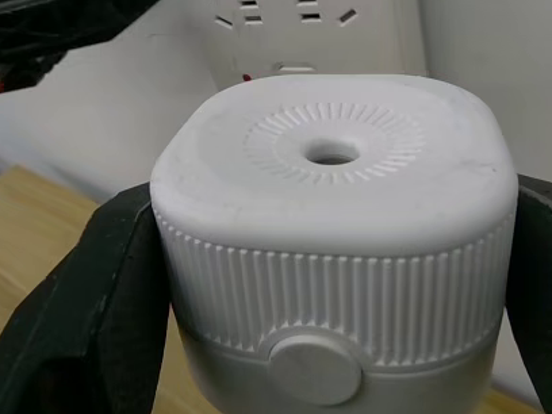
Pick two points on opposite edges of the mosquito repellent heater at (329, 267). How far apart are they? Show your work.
Real span: about 5.0 cm
Edges: (168, 267), (508, 267)
Span in pixels = 508 - 168 = 340 px
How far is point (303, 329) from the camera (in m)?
0.072
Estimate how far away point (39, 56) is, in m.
0.208
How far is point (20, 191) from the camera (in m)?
0.596
